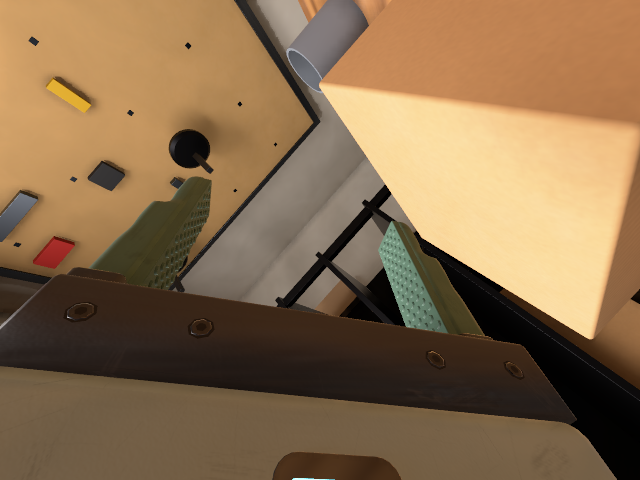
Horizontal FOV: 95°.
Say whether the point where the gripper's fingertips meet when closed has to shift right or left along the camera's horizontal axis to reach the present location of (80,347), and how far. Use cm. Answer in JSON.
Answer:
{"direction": "left", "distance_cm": 3.0}

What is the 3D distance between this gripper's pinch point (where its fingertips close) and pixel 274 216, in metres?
2.565

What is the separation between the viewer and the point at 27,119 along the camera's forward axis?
128.6cm

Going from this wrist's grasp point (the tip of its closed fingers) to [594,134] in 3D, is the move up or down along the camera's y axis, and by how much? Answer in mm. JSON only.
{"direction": "up", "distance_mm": 42}

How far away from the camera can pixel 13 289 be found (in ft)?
5.556

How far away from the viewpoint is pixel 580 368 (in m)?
1.164

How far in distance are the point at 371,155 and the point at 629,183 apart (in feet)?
0.944

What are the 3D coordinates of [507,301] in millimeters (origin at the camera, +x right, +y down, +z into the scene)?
(771, 253, 1212)

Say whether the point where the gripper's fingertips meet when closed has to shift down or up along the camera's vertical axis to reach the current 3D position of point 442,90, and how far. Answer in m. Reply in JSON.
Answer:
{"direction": "up", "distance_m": 0.100}

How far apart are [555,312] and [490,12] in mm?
368

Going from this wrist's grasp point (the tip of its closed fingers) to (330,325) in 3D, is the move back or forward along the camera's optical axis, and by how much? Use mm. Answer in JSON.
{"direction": "back", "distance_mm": 86}

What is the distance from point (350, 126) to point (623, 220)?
284 millimetres

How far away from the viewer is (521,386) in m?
0.066

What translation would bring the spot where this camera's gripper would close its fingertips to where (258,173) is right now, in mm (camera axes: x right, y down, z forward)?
(-452, -488, 2060)

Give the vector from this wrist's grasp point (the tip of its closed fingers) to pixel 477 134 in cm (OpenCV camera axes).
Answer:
(12.3, -6.5, 6.2)

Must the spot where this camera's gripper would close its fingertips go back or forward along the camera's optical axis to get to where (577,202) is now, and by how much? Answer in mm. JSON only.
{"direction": "forward", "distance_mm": 44}

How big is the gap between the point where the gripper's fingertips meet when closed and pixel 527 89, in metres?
0.157

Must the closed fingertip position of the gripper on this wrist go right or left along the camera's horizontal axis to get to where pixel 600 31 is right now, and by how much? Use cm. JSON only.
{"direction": "right", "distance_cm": 16.9}

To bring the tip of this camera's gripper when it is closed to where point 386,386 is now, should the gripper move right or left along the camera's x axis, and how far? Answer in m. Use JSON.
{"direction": "right", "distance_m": 0.022}

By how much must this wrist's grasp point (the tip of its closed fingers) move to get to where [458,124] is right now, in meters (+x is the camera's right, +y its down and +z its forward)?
(0.113, -0.075, 0.068)
